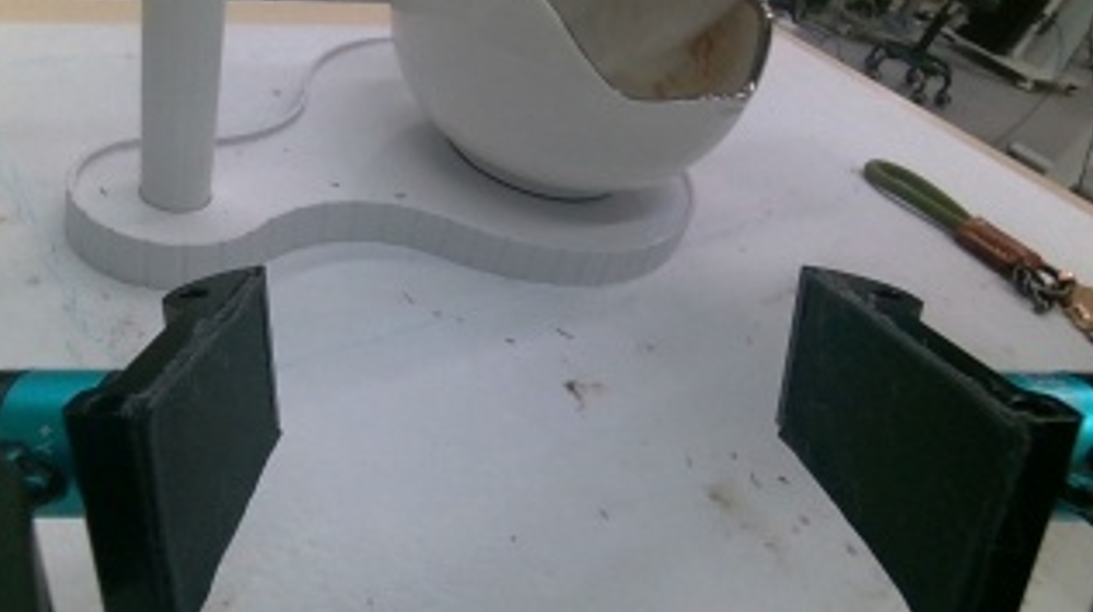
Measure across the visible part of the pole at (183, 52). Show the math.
True size ~ 2.0 cm
Edge pixels: (144, 52), (224, 53)
Apparent size = sqrt((224 - 144)**2 + (53 - 52)**2) = 80 px
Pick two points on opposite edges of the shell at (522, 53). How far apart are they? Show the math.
True size ~ 12.1 cm
Edge pixels: (395, 9), (731, 127)
Apparent size = sqrt((731 - 395)**2 + (127 - 9)**2) = 356 px
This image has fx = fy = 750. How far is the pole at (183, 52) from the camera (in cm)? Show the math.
Depth = focal length * true size / apparent size = 750 * 2.0 / 80 = 18.8 cm
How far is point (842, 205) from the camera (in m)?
0.404
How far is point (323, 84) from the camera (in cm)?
31.0
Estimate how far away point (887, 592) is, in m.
0.200
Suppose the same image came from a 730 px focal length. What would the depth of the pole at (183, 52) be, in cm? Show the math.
Depth = focal length * true size / apparent size = 730 * 2.0 / 80 = 18.2 cm
